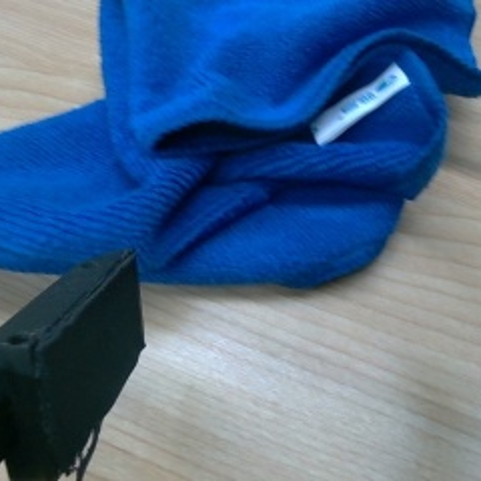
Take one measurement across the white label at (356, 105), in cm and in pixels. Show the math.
True span ≈ 3.6 cm
Edges: (313, 137), (402, 72)
Span in pixels = √((402 − 313)² + (137 − 72)²) = 110 px
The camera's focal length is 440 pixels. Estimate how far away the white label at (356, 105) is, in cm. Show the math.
Depth = focal length × true span ÷ span in pixels = 440 × 3.6 ÷ 110 = 14.4 cm
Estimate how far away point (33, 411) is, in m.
0.060
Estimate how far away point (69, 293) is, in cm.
7.2
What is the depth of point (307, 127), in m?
0.142
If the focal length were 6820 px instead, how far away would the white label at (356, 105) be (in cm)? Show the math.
Depth = focal length × true span ÷ span in pixels = 6820 × 3.6 ÷ 110 = 223.2 cm
